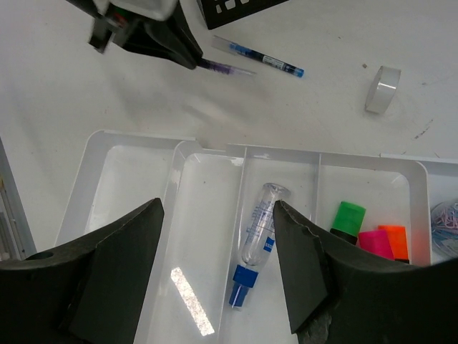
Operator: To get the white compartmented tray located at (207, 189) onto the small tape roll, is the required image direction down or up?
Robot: Up
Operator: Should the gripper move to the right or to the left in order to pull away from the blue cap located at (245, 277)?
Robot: Left
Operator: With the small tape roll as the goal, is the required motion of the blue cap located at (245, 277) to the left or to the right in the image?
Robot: Right
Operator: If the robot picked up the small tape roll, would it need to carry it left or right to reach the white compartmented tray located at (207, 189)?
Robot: Left
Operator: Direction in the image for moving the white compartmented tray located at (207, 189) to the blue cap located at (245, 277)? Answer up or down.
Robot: Down
